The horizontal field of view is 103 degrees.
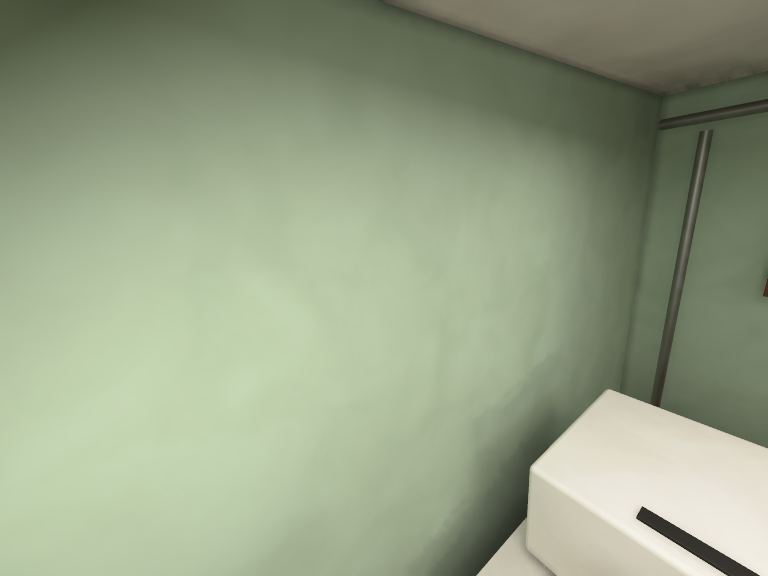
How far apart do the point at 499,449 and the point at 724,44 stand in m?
1.888

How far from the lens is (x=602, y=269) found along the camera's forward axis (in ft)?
5.995

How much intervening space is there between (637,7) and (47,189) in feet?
4.692

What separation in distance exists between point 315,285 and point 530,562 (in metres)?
1.363

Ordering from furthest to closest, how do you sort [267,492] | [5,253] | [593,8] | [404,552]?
[404,552], [593,8], [267,492], [5,253]

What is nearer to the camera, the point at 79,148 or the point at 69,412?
the point at 79,148

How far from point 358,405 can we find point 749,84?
257.5 cm

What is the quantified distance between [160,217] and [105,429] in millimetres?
401

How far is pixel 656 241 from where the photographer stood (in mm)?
2092

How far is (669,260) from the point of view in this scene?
6.762 ft

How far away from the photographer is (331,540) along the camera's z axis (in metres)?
0.940

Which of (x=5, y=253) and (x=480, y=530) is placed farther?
(x=480, y=530)

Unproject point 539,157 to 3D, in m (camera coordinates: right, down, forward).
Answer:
(0.622, -0.522, 1.231)

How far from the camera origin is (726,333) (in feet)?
6.315

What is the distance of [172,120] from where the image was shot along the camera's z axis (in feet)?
1.777

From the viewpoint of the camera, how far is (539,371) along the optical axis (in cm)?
157.5

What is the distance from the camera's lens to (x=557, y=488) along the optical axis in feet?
3.407

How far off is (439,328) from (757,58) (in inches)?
75.03

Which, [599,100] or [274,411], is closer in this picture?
[274,411]

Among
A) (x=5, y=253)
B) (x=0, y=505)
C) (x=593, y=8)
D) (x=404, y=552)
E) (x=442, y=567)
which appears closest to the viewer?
(x=5, y=253)

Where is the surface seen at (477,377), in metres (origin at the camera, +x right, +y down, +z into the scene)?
(0.380, 0.364, 1.251)

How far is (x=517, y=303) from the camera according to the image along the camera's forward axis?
1.331 meters

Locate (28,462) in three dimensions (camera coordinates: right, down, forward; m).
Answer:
(-0.591, 0.290, 0.511)
